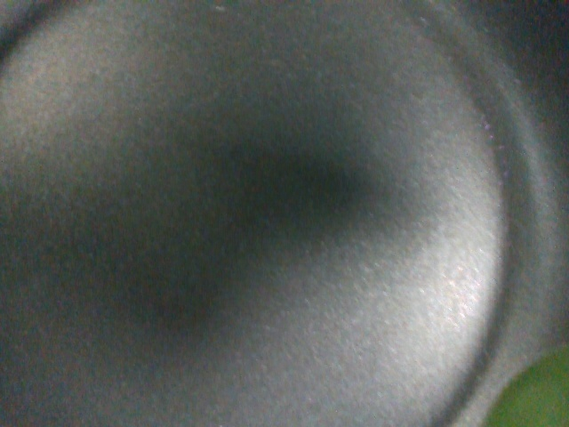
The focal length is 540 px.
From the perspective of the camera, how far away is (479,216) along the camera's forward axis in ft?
0.533

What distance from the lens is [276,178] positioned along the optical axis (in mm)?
165

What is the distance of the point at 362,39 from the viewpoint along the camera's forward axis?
163mm

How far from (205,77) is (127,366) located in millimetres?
92

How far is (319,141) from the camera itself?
0.540 ft

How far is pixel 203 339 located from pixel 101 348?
0.031 m

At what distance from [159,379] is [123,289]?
0.098 ft

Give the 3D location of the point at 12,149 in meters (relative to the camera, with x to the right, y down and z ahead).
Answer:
(-0.083, -0.020, 0.167)

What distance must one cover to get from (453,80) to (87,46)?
11.1 cm

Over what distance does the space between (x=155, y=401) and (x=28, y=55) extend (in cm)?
11.3

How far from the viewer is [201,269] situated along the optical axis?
0.166m

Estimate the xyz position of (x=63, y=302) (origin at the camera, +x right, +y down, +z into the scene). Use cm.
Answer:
(-6.8, 2.7, 16.7)

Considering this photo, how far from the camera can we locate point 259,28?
6.49 inches

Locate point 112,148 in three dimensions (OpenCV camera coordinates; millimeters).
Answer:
(-53, -20, 166)

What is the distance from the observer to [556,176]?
15.2 cm

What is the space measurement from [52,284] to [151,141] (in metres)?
0.053

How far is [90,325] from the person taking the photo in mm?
167

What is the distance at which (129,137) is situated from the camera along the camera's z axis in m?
0.166
